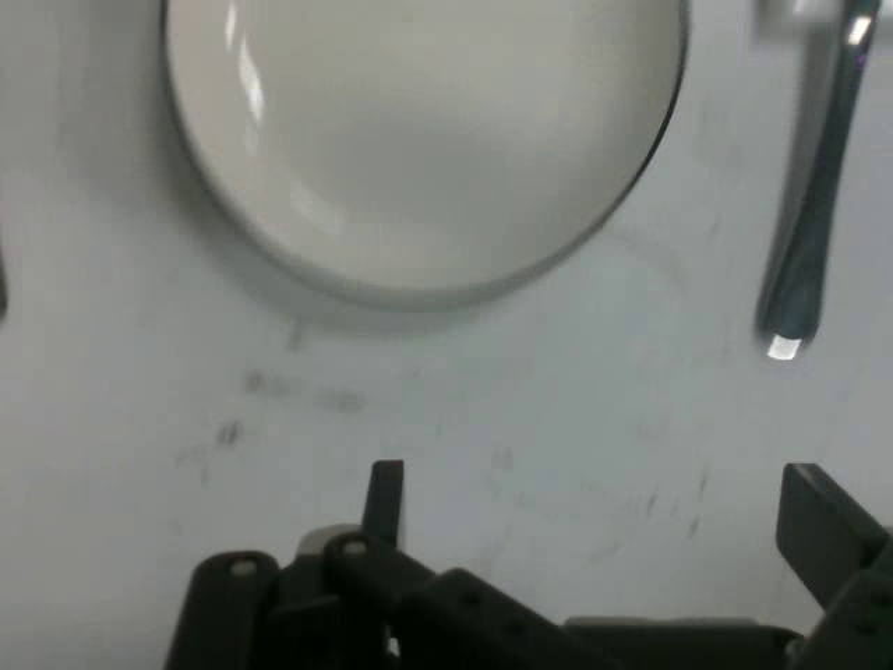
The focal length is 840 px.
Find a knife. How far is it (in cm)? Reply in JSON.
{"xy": [798, 279], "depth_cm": 32.1}
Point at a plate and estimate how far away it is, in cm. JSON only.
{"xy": [419, 126], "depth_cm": 31.7}
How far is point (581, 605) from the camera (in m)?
0.328
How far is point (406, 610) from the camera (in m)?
0.111
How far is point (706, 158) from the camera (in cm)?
32.1
